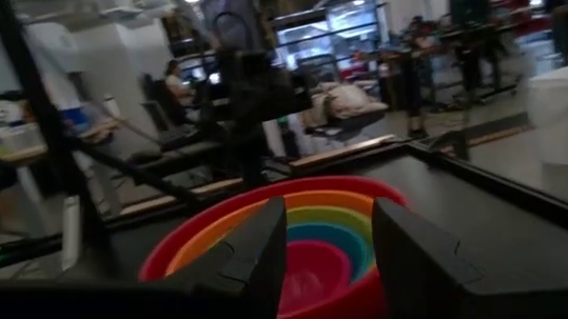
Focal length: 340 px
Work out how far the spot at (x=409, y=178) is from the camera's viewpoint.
625 mm
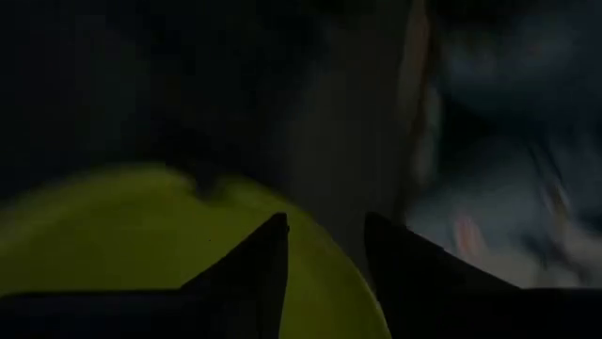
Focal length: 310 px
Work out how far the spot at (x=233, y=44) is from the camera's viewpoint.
188 mm
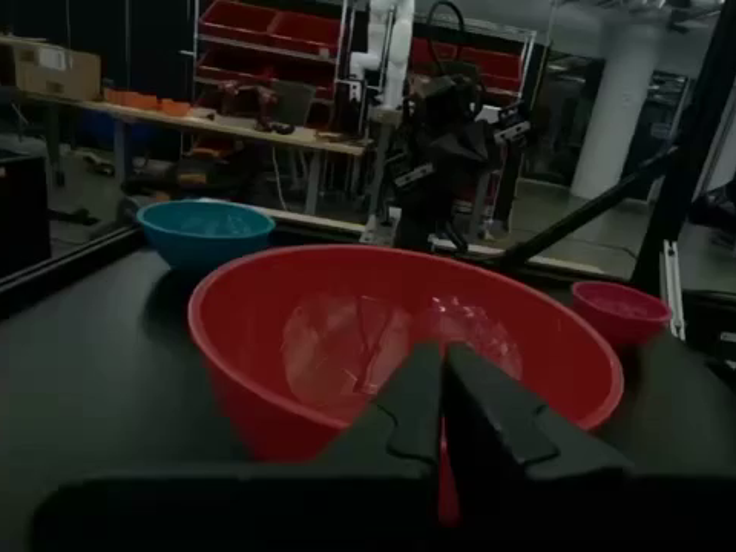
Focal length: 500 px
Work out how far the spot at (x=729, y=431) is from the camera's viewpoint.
423 mm
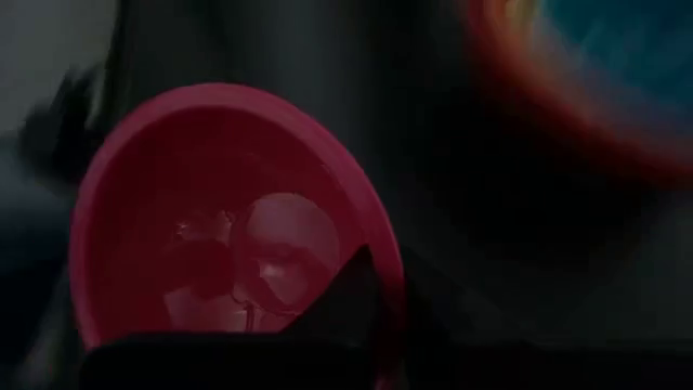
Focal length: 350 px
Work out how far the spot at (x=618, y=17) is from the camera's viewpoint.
227 mm
